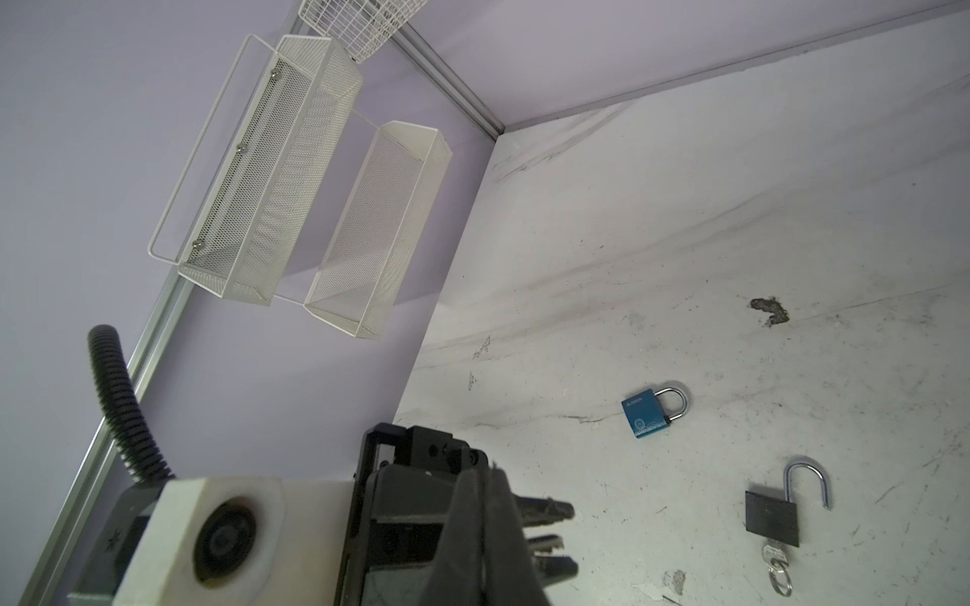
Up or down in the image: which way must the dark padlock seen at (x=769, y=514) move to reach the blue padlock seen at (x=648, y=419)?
Up.
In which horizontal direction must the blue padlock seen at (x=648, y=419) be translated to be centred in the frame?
Left.
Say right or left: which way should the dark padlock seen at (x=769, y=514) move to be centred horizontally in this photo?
Left.
